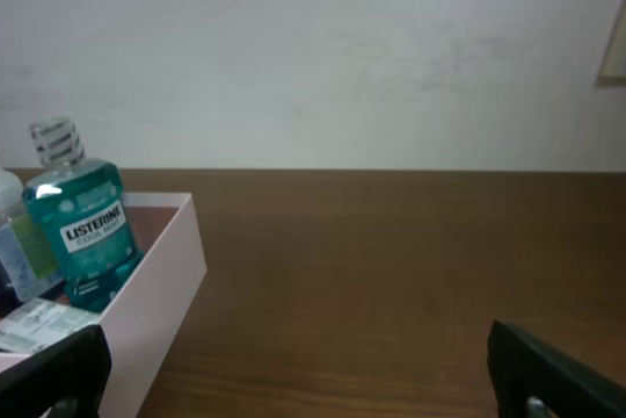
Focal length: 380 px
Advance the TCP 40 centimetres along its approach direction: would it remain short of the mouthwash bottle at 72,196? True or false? False.
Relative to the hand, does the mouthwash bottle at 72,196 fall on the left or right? Left.
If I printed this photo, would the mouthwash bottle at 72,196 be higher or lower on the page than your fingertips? Higher.
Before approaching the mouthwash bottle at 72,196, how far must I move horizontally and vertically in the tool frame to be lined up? Left 17.7 centimetres, down 4.7 centimetres.
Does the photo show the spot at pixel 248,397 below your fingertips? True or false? True.
